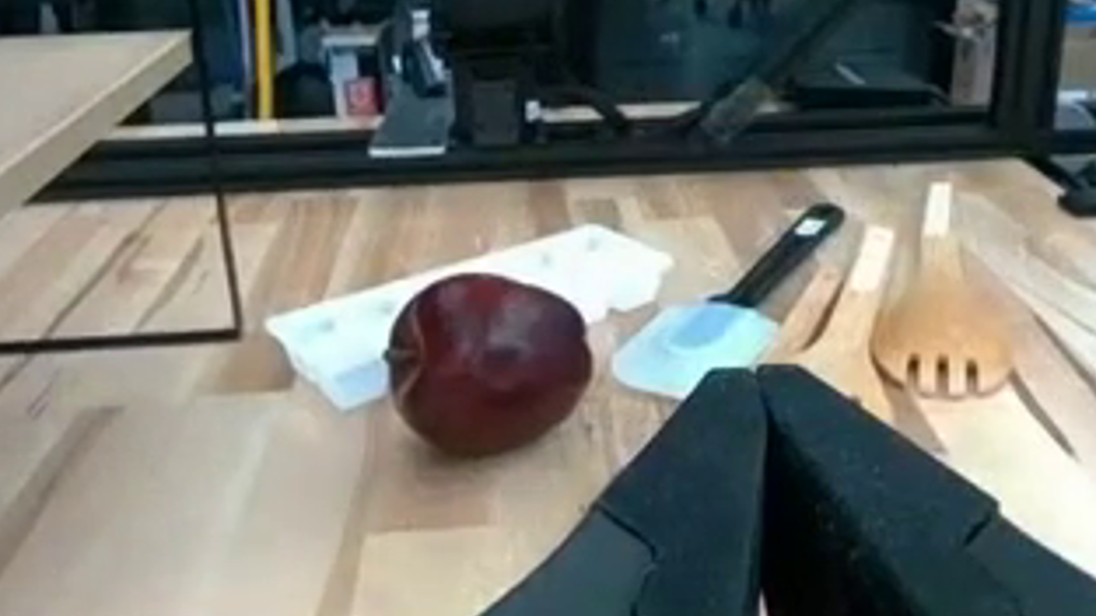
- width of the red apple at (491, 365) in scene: 2.9 inches
